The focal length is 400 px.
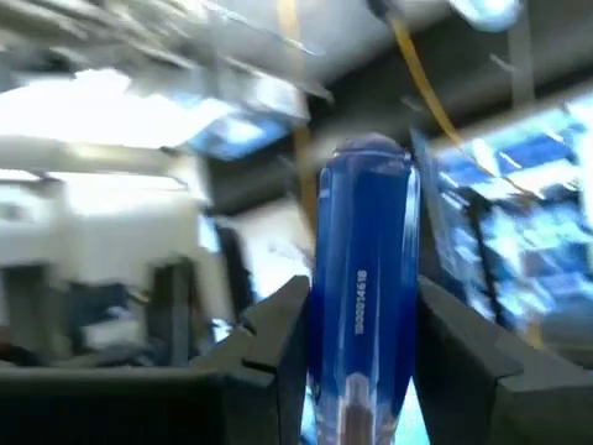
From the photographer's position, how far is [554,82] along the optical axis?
2900 mm

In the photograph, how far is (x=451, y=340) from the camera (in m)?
0.069

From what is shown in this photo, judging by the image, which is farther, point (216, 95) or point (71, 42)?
point (216, 95)

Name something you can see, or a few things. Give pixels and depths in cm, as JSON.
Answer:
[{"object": "translucent blue screwdriver", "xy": [365, 249], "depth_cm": 8.1}]

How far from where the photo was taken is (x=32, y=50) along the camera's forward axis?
2.665 m

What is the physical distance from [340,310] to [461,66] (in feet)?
12.091

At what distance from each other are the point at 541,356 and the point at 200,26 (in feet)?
11.196

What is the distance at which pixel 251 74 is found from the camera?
367.4 cm

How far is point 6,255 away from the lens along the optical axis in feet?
11.430

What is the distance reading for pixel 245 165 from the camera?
176.77 inches

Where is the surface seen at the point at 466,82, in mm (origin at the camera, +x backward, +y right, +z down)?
(-3240, 1399, -1155)

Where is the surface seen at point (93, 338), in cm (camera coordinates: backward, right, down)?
(-242.5, -122.4, 69.6)

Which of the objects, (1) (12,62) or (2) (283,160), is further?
(2) (283,160)

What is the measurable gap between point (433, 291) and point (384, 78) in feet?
12.695

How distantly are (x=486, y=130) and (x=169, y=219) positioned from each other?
3.129 metres

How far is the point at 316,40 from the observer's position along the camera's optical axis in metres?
3.484

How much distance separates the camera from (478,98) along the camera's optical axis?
318.2 centimetres

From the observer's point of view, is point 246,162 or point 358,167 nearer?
point 358,167
